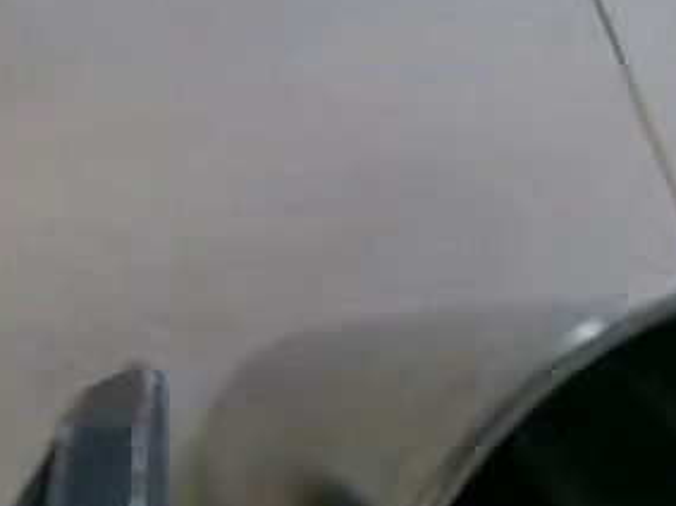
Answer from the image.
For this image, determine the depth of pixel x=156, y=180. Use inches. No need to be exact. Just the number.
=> 5
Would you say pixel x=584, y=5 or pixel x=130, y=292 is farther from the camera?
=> pixel x=584, y=5
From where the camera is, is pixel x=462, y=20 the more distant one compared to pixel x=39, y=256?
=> yes
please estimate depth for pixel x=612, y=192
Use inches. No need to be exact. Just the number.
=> 6
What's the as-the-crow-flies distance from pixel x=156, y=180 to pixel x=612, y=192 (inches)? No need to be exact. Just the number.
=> 3
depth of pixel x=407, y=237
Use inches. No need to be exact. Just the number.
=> 6
